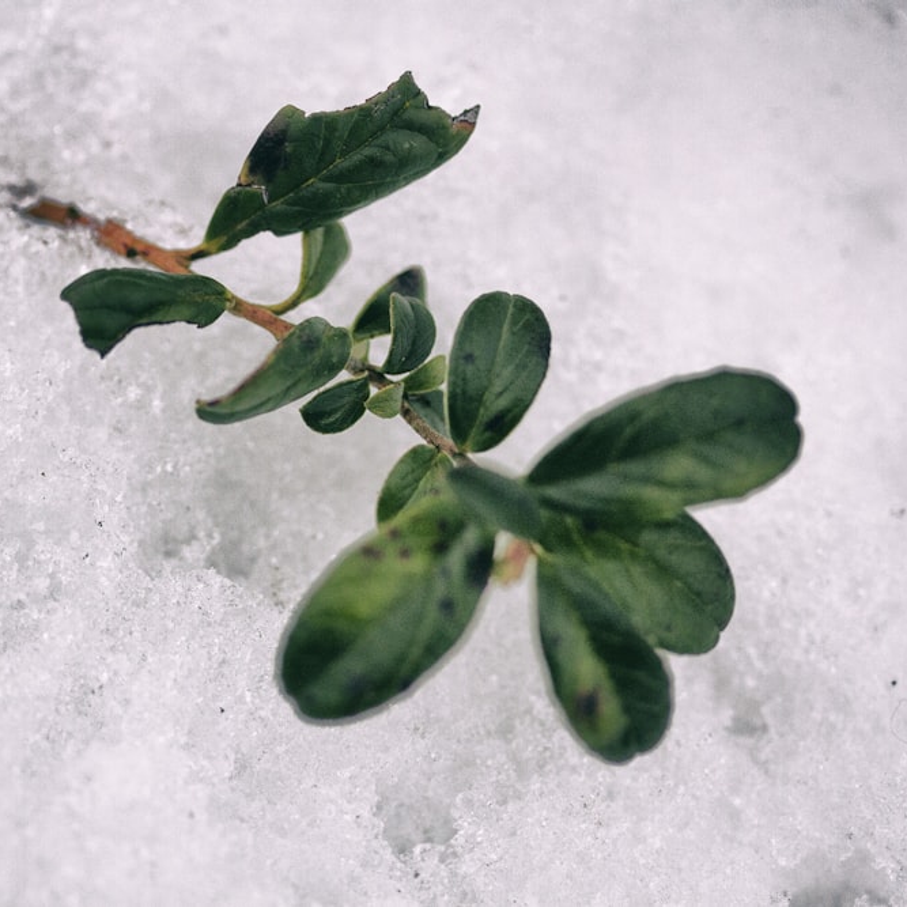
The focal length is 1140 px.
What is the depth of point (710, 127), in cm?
12.3
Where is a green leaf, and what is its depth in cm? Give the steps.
Location: (336, 162)
Edges: (208, 225), (475, 108)
Span in the image = √((475 − 208)² + (225 − 108)²) = 292 px
True span ≈ 2.3 cm
Distance = focal length × true span ÷ span in the image = 1140 × 2.3 ÷ 292 = 9.0 cm
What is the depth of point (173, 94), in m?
0.114
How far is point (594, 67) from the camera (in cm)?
12.1
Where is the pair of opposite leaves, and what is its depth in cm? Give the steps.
Location: (578, 550)
Edges: (284, 676), (798, 443)
Span in the image = √((798 − 284)² + (676 − 443)²) = 564 px
True span ≈ 3.9 cm
Distance = focal length × true span ÷ span in the image = 1140 × 3.9 ÷ 564 = 7.9 cm
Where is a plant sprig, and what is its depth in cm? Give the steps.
Location: (454, 416)
Edges: (46, 199), (705, 650)
Span in the image = √((705 − 46)² + (650 − 199)²) = 799 px
True span ≈ 5.7 cm
Distance = focal length × true span ÷ span in the image = 1140 × 5.7 ÷ 799 = 8.1 cm
